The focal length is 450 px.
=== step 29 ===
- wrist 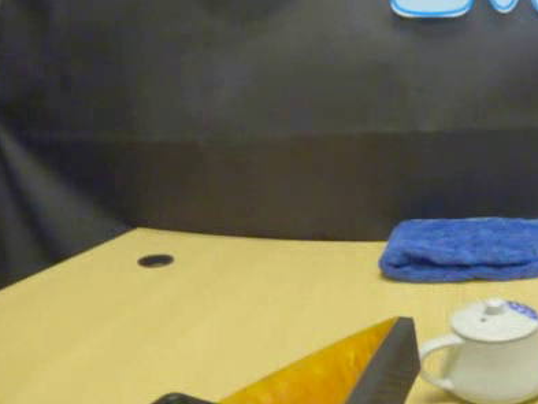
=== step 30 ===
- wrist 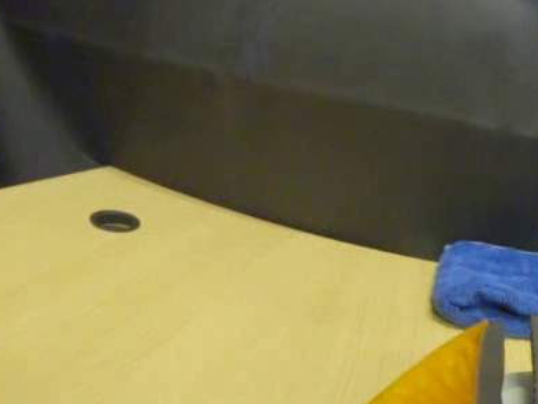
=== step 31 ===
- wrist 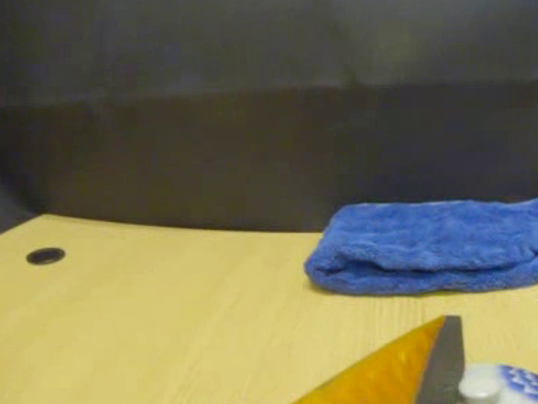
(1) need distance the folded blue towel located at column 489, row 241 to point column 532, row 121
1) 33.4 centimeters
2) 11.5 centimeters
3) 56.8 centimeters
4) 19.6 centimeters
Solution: 4
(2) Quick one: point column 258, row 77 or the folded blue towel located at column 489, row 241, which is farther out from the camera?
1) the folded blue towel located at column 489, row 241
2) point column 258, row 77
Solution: 2
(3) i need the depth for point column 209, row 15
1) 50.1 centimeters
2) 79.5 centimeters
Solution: 1
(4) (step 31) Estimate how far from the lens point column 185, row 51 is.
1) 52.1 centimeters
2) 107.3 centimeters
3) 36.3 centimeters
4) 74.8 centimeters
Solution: 1
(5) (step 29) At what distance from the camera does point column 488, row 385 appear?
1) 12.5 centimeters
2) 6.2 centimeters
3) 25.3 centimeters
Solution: 3
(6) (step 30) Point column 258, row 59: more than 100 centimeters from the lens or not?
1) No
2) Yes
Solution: 1
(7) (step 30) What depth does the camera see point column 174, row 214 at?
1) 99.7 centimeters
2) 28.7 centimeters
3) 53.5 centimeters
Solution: 3
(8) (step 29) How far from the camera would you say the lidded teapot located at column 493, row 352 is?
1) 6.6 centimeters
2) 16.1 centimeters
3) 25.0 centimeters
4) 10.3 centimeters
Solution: 3
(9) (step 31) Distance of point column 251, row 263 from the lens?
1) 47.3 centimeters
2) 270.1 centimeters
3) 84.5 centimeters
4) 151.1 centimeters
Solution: 1
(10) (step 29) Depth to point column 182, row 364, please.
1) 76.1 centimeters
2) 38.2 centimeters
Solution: 2
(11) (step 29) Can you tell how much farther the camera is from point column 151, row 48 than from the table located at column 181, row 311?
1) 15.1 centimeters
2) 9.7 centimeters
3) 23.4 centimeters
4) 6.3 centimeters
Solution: 3
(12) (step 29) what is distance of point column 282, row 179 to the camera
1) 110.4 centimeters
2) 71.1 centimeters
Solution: 2
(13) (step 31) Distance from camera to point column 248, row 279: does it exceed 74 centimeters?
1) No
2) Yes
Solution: 1
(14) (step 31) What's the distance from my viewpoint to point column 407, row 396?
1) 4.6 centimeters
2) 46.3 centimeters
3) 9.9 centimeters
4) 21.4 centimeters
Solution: 3
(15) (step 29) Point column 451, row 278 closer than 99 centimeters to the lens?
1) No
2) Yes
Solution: 2
